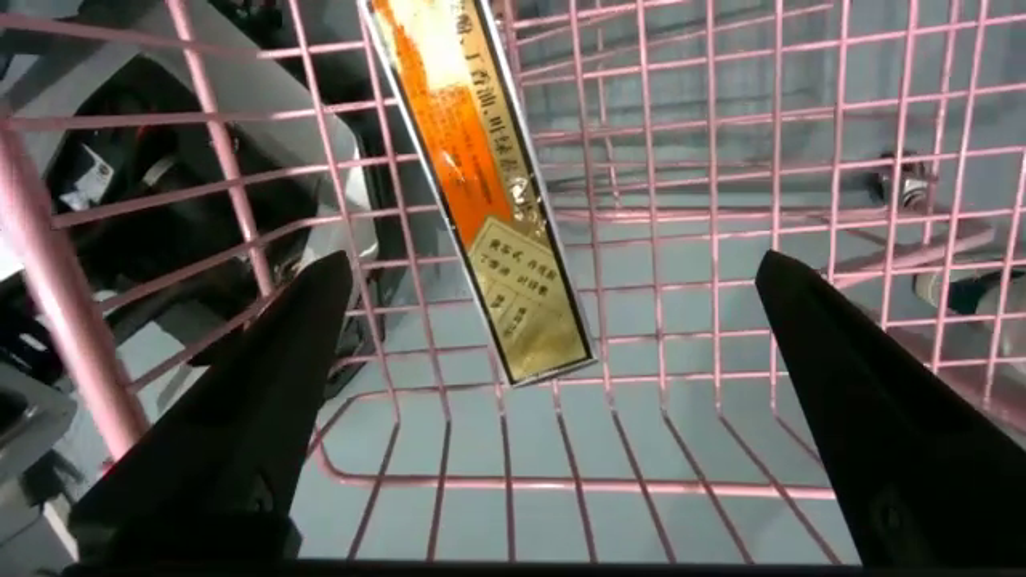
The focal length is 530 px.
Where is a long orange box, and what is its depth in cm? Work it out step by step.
Location: (480, 177)
Opposite edges: (438, 196), (534, 164)
Apparent span = sqrt((534 - 438)^2 + (196 - 164)^2) = 101 px
Physical span: about 3.2 cm
Depth = focal length * physical span / apparent span = 530 * 3.2 / 101 = 16.8 cm
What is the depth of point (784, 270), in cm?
12.2
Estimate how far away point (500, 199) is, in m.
0.170
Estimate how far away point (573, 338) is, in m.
0.188
